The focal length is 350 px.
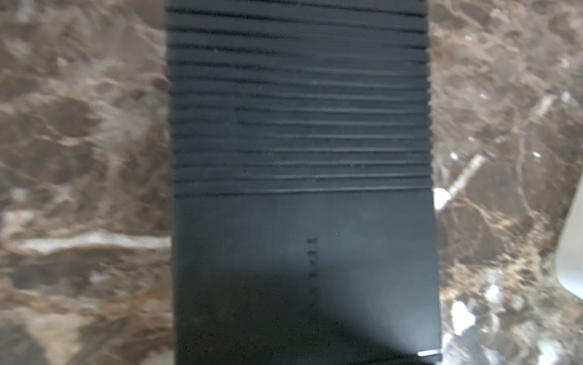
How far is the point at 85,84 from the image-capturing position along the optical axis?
0.101 metres

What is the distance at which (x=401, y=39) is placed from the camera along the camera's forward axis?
0.297 feet

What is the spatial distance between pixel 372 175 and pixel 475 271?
63 mm

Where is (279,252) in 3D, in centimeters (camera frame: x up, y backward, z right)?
(-1.5, -8.0, -0.3)

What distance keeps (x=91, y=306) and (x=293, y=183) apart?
0.065 metres

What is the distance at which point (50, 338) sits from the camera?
0.094 m

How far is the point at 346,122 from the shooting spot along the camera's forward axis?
86 mm

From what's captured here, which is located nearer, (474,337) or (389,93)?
(389,93)

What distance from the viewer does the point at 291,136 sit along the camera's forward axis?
8.3 centimetres

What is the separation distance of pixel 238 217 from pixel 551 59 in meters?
0.135

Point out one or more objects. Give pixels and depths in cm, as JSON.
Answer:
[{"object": "switch", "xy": [298, 105], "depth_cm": 8.4}]

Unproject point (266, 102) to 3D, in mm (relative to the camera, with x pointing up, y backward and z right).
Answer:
(17, -83, -6)

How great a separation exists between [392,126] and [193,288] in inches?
2.37

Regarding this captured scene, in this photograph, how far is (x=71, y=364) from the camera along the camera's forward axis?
94mm

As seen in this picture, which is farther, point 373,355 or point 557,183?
point 557,183

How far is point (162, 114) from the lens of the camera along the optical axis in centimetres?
10.4

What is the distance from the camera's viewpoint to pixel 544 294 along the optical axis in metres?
0.122

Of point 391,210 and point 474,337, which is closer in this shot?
point 391,210
